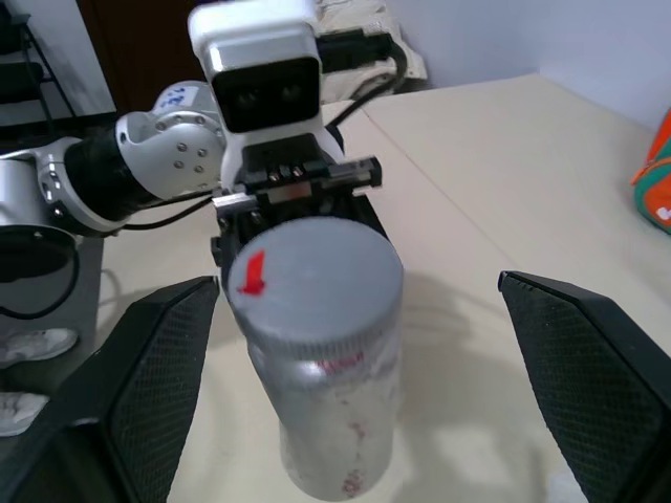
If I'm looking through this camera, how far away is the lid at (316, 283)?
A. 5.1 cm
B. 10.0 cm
B. 10.0 cm

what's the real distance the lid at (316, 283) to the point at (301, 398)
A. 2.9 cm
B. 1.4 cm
A. 2.9 cm

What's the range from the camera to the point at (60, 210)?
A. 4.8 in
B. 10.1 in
B. 10.1 in

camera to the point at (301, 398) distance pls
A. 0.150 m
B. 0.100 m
B. 0.100 m

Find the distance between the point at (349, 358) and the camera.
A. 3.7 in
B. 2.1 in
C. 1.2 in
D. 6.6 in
A. 3.7 in

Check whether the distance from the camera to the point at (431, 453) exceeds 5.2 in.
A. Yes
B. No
A. Yes

